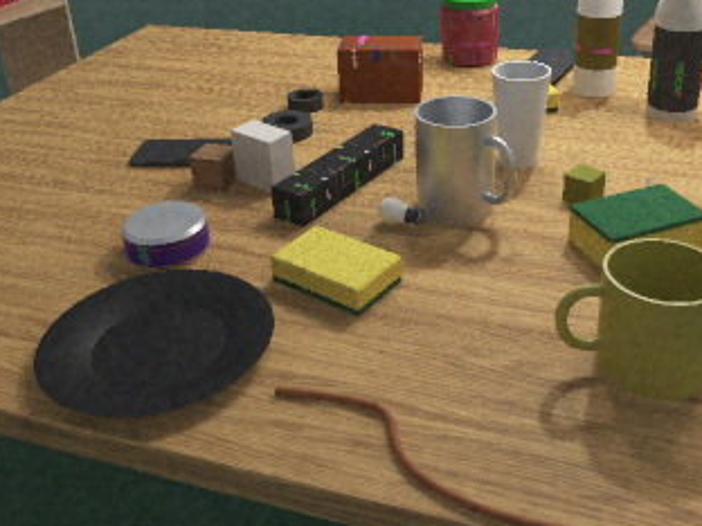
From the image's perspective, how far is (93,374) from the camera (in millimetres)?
701

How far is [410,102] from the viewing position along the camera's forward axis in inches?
45.54

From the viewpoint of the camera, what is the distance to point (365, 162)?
94.6cm

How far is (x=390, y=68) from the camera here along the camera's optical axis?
113.3cm

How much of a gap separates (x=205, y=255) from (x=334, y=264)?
0.508ft

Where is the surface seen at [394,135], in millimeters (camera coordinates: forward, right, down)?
(980, 53, -153)

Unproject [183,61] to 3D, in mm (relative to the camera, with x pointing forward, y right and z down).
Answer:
(1367, -279, -337)

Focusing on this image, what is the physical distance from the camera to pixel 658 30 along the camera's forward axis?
3.317ft

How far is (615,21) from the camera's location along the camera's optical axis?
1.08 meters

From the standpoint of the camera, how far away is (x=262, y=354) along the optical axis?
27.23 inches

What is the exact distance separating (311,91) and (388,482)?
2.316ft

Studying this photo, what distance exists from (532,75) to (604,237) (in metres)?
0.27

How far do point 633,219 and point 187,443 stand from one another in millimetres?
450

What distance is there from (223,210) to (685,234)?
48.4 cm

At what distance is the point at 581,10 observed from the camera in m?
1.09

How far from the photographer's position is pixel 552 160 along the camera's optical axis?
3.227 ft

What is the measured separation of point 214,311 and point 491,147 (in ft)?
1.05

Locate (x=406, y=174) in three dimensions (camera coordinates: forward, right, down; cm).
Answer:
(97.7, 6.6, -10.7)
